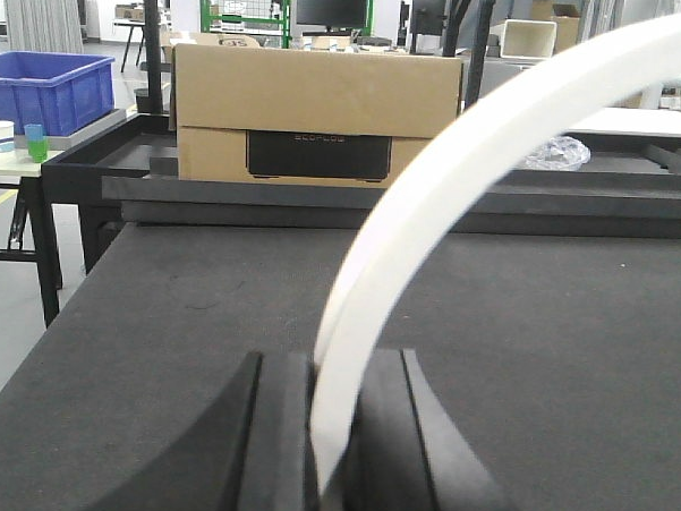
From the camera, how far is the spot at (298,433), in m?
0.08 m
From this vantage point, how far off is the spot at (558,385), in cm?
60 cm
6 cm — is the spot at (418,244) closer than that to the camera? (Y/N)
N
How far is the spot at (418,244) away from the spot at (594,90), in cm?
3 cm
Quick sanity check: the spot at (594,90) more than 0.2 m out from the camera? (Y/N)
N
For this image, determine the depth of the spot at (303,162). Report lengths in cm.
95 cm
